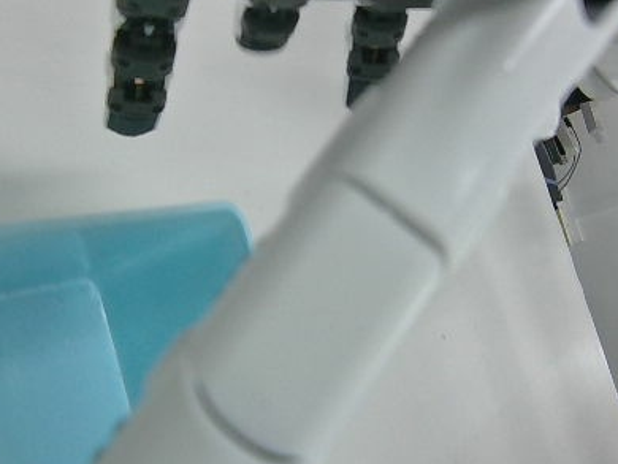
**Question:** Given the surface at x=241, y=325 and the surface at x=43, y=330, return the one closer to the camera.
**Answer:** In the depth comparison of the surface at x=241, y=325 and the surface at x=43, y=330, the closer one is the surface at x=241, y=325.

**Question:** Given the surface at x=103, y=157 and the surface at x=216, y=322, return the one closer to the camera.
**Answer:** In the depth comparison of the surface at x=103, y=157 and the surface at x=216, y=322, the closer one is the surface at x=216, y=322.

**Question:** Given the surface at x=300, y=458 and the surface at x=566, y=391, return the one closer to the camera.
**Answer:** In the depth comparison of the surface at x=300, y=458 and the surface at x=566, y=391, the closer one is the surface at x=300, y=458.

**Question:** Depth reading at the surface at x=537, y=51? I need it in millimeters.
**Answer:** Measured from the camera, the surface at x=537, y=51 is 80 mm away.

**Question:** Can you measure the surface at x=103, y=157 to the surface at x=566, y=391? I need it in millimeters.
**Answer:** The surface at x=103, y=157 and the surface at x=566, y=391 are 800 mm apart.

**Question:** How far do you reckon the surface at x=43, y=330 is from the surface at x=300, y=458? I need it in millimeters.
**Answer:** The real-world distance between the surface at x=43, y=330 and the surface at x=300, y=458 is approximately 344 mm.

